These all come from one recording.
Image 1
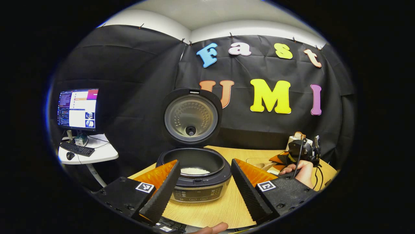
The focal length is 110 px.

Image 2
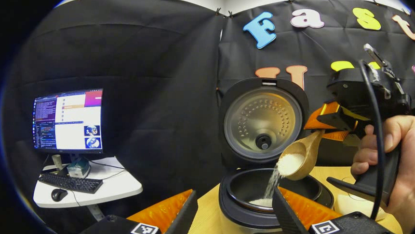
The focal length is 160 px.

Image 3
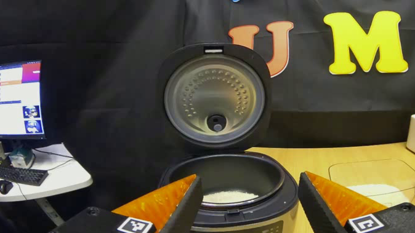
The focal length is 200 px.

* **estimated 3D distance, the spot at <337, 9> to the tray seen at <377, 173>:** 69.4 cm
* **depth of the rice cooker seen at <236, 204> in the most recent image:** 21.4 cm
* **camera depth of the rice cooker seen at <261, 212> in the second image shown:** 17.5 cm
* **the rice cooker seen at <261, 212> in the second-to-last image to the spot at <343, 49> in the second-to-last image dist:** 87.4 cm
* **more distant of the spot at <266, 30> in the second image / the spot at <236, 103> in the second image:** the spot at <266, 30> in the second image
